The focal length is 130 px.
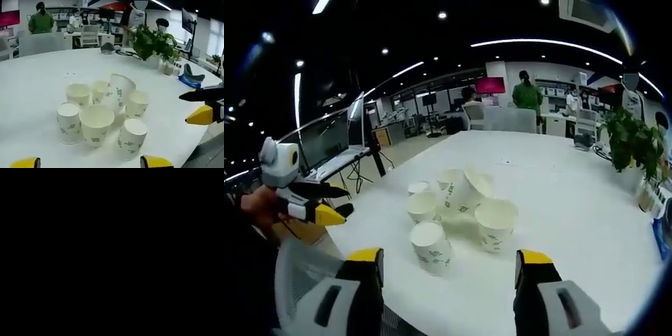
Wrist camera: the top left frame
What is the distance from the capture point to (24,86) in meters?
0.484

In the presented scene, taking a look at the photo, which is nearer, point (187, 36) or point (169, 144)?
point (169, 144)

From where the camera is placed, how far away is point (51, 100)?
41.6 centimetres

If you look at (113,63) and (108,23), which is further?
(108,23)

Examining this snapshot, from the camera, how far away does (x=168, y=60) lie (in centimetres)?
84.0

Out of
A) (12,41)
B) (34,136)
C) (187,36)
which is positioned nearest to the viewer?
(34,136)

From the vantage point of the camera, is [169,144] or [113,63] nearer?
[169,144]

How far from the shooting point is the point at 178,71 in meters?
0.859

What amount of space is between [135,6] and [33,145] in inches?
72.65

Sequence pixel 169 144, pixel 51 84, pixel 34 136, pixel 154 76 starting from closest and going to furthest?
pixel 34 136
pixel 169 144
pixel 51 84
pixel 154 76

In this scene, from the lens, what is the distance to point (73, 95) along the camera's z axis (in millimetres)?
319

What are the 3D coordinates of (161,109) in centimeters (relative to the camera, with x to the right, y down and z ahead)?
(19.6, 9.2, 45.6)

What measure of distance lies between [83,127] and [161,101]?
1.259ft

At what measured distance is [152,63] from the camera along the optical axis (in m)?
0.899

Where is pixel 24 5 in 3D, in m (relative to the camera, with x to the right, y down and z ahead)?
(-2.786, -2.881, 2.923)

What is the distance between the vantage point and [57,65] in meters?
0.748

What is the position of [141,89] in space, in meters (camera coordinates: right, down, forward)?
(0.138, 0.025, 0.573)

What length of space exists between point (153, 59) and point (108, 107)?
0.720 m

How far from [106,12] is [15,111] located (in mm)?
4129

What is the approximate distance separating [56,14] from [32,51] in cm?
392.0

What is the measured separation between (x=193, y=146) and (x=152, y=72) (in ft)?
1.939

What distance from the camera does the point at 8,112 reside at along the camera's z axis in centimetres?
32.1

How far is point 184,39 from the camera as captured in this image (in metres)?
4.627
